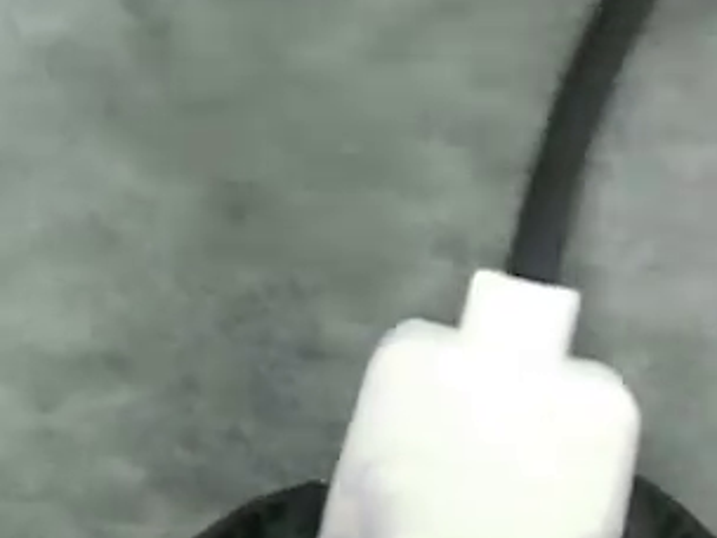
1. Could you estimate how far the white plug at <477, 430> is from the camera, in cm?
about 11.5 cm
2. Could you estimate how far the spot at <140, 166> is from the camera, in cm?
about 12.6 cm
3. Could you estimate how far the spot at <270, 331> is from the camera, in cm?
about 12.9 cm
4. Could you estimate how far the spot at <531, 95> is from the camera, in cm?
about 11.8 cm
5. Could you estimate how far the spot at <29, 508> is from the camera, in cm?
about 13.9 cm
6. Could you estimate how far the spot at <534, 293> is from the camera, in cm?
about 12.1 cm
